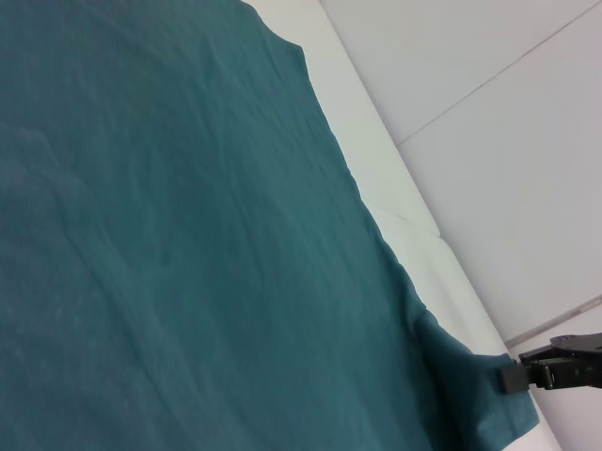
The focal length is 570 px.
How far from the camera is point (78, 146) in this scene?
31.7 centimetres

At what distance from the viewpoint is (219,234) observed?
0.38 meters

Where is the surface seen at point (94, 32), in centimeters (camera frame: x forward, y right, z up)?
(40.2, -13.9, 13.7)

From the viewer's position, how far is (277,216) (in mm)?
465

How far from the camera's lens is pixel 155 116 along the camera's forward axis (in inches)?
15.85

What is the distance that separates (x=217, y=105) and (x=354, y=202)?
0.20m

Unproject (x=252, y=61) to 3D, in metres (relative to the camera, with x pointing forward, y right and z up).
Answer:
(0.625, -0.046, 0.183)

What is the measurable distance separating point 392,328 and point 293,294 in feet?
0.48

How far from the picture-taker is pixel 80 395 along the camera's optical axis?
231 millimetres

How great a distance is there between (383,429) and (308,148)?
1.028 feet

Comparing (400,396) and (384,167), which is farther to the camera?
(384,167)

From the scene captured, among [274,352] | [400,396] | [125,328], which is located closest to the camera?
[125,328]

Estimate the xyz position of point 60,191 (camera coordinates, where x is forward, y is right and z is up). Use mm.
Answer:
(281, -114, 19)

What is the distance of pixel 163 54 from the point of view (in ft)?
1.53

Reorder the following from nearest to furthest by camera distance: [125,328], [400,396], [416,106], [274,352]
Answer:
[125,328]
[274,352]
[400,396]
[416,106]

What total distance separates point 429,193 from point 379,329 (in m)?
0.50

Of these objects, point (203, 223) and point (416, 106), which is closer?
point (203, 223)

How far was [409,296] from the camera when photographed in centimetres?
57.2

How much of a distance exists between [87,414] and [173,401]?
0.158 ft

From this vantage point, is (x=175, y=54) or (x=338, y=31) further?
(x=338, y=31)

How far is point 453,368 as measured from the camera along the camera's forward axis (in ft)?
1.67

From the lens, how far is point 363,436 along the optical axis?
15.14 inches

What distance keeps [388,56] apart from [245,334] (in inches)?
32.24
